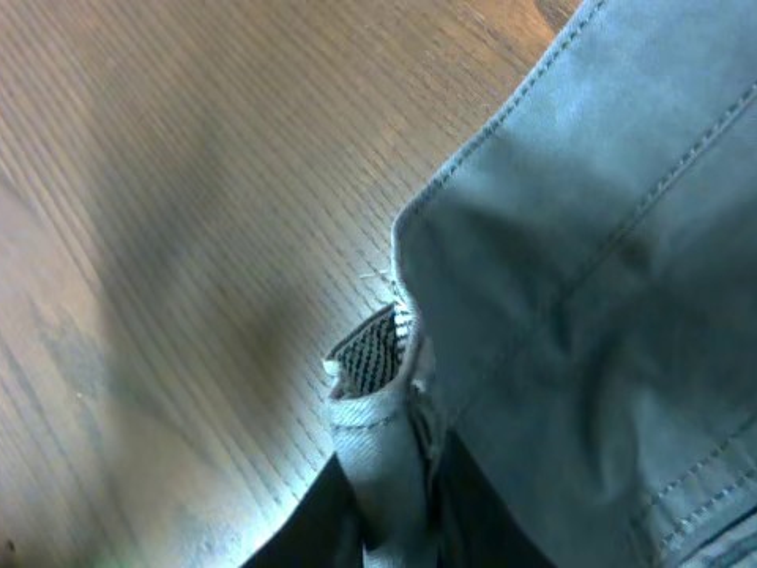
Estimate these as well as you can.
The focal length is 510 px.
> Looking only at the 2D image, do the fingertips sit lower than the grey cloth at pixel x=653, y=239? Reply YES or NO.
YES
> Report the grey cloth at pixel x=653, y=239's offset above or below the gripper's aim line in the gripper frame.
up by 2.9 centimeters
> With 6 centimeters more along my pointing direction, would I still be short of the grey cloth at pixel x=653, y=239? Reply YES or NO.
NO
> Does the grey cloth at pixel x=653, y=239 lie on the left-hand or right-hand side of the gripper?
right
